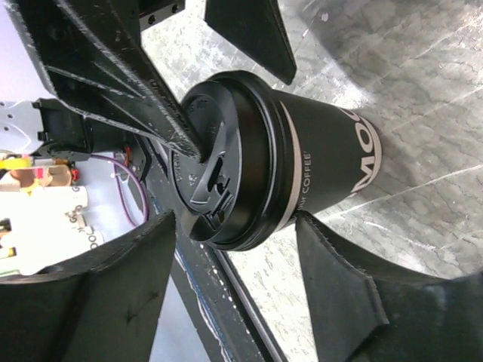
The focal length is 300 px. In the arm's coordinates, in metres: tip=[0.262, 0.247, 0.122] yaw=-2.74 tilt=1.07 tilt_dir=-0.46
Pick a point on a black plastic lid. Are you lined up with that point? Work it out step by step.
Black plastic lid: pixel (211, 173)
Going straight down, the gripper lands at: (236, 216)
Gap right in the picture: about -0.003 m
Gap up in the picture: about 0.022 m
Picture right, in the arm's axes = (cos(yaw), sin(yaw)) = (cos(-2.74), sin(-2.74)) = (-0.920, -0.391)
Picture up, in the arm's axes = (-sin(yaw), cos(yaw)) = (0.391, -0.920)
Move = gap right * picture right + gap up * picture up = -0.003 * (-0.920, -0.391) + 0.022 * (0.391, -0.920) = (0.011, -0.019) m
Goal = tip + move = (0.262, 0.247) + (0.011, -0.019) = (0.273, 0.228) m
Length of the move = sqrt(0.011^2 + (-0.019)^2) = 0.022 m
Lined up (within 0.02 m)? 0.022 >= 0.02, so no
